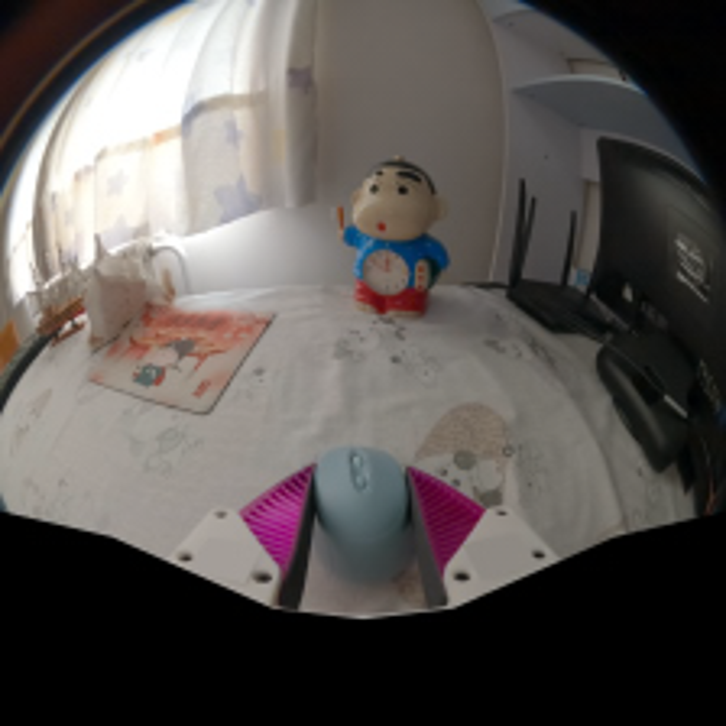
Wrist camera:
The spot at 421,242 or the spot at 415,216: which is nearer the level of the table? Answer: It's the spot at 421,242.
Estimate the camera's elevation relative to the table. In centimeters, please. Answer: The camera is at 19.2cm.
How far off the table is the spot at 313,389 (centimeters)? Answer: Its height is 0.0cm.
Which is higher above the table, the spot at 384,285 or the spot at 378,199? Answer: The spot at 378,199 is higher.
